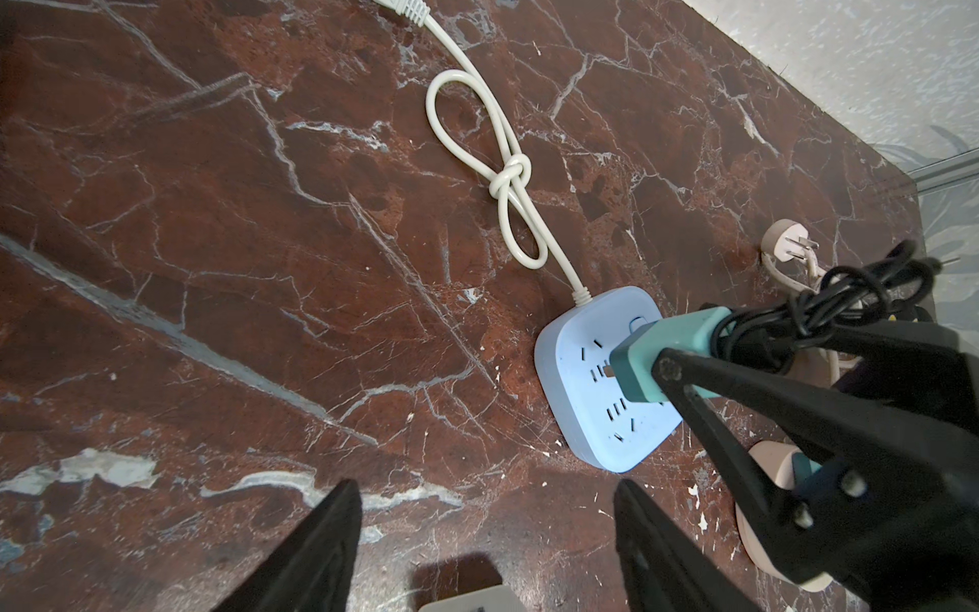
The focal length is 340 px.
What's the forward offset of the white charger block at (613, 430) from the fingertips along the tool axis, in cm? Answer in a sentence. The remaining forward travel before the fingers are even with the white charger block at (613, 430) is 9.4 centimetres.
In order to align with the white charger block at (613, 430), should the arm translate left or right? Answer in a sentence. The white charger block at (613, 430) is positioned to the gripper's right.
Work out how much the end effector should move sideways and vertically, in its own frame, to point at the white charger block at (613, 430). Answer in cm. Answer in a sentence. It's 7.9 centimetres right and 7.3 centimetres down in the gripper's frame.
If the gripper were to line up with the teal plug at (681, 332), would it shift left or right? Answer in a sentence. Relative to my fingers, the teal plug at (681, 332) is on my right.
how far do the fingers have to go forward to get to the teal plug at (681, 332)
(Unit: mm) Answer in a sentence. For the fingertips to be even with the teal plug at (681, 332), the arm must advance 65 millimetres.
